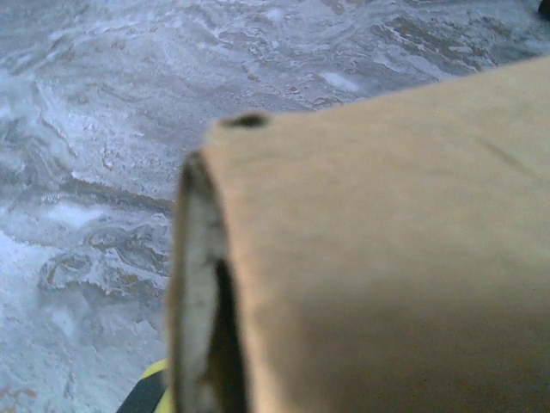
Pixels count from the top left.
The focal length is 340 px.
(1) Tell me: the surface at <14, 324> or the surface at <109, 135>, which is nearer the camera?
Solution: surface at <14, 324>
(2) what depth is the surface at <332, 71> at
Answer in millimetres. Digits only.
Solution: 250
(3) What is the distance between the camera and the surface at <383, 88>? Answer in millimetres. Digits only.
Solution: 235
(4) Measure the straight-line distance from the surface at <14, 324> to the surface at <187, 144>. Answer in millimetres. Digits only.
Solution: 135
(5) Need depth of the surface at <168, 33> from the camera. Answer in millimetres. Digits only.
Solution: 300
